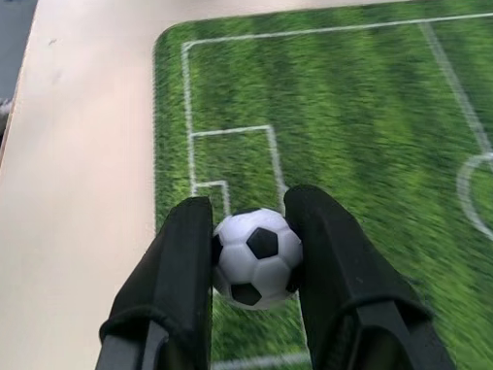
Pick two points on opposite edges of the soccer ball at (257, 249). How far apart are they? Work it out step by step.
Real size ≈ 2.2 cm
Edges: (257, 209), (257, 309)
Size in pixels = 309 - 209 = 100 px
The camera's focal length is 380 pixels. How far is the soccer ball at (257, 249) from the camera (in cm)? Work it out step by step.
Depth = focal length * real size / size in pixels = 380 * 2.2 / 100 = 8.4 cm
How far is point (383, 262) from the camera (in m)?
0.07
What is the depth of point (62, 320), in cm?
11.8
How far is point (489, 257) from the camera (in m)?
0.12
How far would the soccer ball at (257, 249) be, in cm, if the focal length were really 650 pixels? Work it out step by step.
Depth = focal length * real size / size in pixels = 650 * 2.2 / 100 = 14.3 cm
